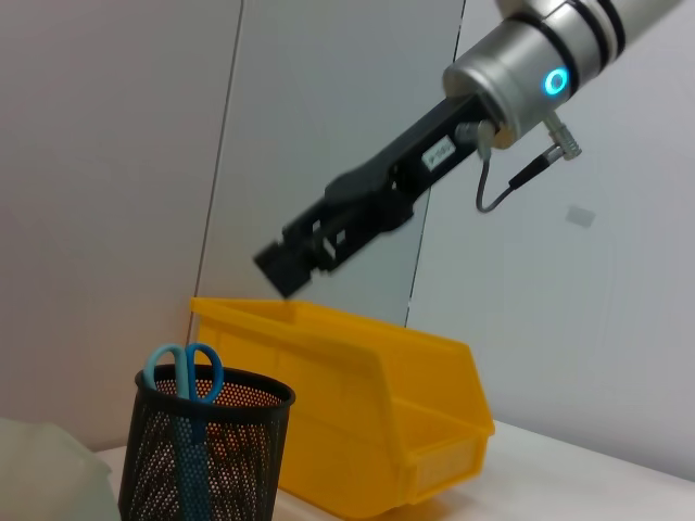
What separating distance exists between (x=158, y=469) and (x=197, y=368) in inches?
2.96

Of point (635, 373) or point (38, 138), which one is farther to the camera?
point (635, 373)

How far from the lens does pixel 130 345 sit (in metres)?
0.52

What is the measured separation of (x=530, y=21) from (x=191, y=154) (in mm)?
290

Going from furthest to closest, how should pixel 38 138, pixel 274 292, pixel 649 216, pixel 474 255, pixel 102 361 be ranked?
1. pixel 474 255
2. pixel 649 216
3. pixel 274 292
4. pixel 102 361
5. pixel 38 138

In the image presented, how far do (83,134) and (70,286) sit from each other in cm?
10.6

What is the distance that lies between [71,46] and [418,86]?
1.560ft

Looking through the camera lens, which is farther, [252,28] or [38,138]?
[252,28]

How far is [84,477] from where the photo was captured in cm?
34.3

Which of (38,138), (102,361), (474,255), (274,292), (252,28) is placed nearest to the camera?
(38,138)

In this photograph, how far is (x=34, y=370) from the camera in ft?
1.50

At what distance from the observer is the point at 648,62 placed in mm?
764

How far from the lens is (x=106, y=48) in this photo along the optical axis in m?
0.46

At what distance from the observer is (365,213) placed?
0.37 m

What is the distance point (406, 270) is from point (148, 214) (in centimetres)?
44.0

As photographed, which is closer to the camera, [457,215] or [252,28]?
[252,28]

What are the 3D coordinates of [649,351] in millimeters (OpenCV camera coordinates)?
(348, 99, 751)

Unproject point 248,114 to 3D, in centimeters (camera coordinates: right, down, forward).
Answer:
(-8.1, -13.1, 58.4)

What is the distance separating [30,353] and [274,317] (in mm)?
215

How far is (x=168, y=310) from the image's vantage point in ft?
1.79

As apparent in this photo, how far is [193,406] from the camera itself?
1.009ft

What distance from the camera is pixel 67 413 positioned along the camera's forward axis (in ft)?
1.59

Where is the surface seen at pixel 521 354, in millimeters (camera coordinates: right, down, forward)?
(225, 113, 825)
